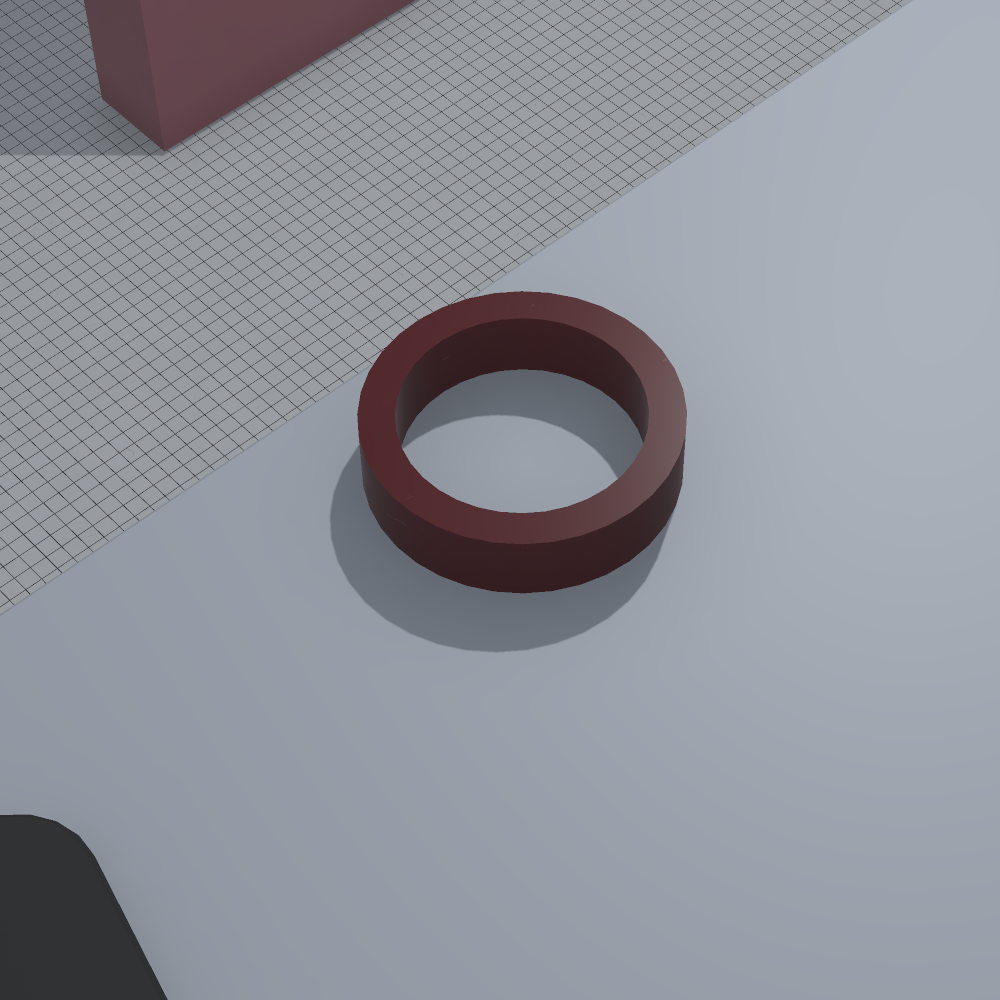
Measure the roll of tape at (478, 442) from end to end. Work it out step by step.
True span ≈ 9.6 cm
Edges: (359, 442), (684, 442)
Span in pixels = 684 - 359 = 325 px
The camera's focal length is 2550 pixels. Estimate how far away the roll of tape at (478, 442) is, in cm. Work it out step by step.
Depth = focal length · true span / span in pixels = 2550 · 9.6 / 325 = 75.3 cm
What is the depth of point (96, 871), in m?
0.684
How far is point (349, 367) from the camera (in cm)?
162.9
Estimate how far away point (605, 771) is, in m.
0.713
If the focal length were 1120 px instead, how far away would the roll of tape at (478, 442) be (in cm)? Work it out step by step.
Depth = focal length · true span / span in pixels = 1120 · 9.6 / 325 = 33.1 cm
